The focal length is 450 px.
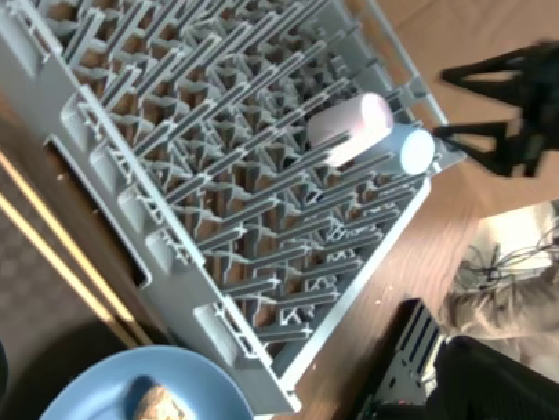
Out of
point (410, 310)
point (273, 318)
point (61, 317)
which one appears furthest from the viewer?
point (410, 310)

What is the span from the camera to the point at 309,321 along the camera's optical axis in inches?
19.74

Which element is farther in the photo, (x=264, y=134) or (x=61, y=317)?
(x=264, y=134)

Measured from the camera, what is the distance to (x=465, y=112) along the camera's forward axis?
82.2 centimetres

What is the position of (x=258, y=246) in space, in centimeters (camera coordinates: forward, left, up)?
(49.8, 2.4, -4.0)

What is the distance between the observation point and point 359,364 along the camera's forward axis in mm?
561

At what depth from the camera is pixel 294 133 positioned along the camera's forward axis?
1.879 ft

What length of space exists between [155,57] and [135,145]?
0.12 metres

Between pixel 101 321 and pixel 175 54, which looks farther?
pixel 175 54

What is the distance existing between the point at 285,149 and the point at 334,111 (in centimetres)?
7.8

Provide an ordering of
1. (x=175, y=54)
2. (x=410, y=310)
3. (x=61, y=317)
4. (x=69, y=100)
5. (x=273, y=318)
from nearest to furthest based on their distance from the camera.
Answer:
1. (x=69, y=100)
2. (x=61, y=317)
3. (x=175, y=54)
4. (x=273, y=318)
5. (x=410, y=310)

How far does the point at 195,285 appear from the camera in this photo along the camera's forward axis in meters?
0.34

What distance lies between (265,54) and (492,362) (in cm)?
55.4

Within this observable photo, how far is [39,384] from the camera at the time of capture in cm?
31.7

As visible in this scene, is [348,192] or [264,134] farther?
[348,192]

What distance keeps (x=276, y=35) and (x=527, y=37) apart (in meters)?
0.40

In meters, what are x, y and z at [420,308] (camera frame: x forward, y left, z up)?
(0.652, -0.193, -0.137)

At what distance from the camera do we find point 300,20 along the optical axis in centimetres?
63.3

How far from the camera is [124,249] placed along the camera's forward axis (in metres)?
0.38

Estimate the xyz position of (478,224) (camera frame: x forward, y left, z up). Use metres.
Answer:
(0.880, -0.365, -0.026)

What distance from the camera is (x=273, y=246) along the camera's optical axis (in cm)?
50.8

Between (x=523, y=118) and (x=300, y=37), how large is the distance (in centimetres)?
32.8

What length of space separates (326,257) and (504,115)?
45.1 cm
